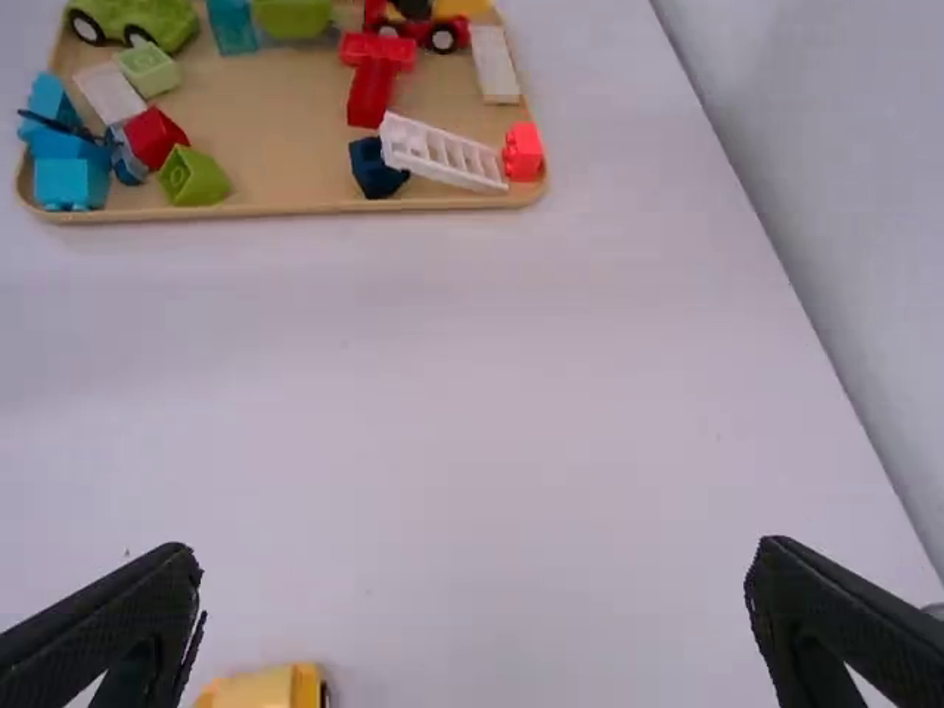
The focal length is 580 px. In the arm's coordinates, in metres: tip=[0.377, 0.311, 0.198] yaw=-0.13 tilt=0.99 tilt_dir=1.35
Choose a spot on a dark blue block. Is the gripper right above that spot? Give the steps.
Dark blue block: at (378, 180)
Going straight down, the gripper lands at: (417, 659)
Gap right in the image ≈ -0.044 m
Gap up in the image ≈ 0.306 m
Image right, in the arm's axes = (cos(yaw), sin(yaw)) = (cos(-0.13), sin(-0.13)) = (0.992, -0.130)
Image up, in the arm's axes = (-sin(yaw), cos(yaw)) = (0.130, 0.992)
Move = gap right · image right + gap up · image up = -0.044 · (0.992, -0.130) + 0.306 · (0.130, 0.992) = (-0.004, 0.309) m
Goal = tip + move = (0.377, 0.311) + (-0.004, 0.309) = (0.373, 0.620) m
Length of the move = √((-0.004)² + 0.309²) = 0.309 m
Lined up (within 0.02 m)? 0.309 ≥ 0.02, so no
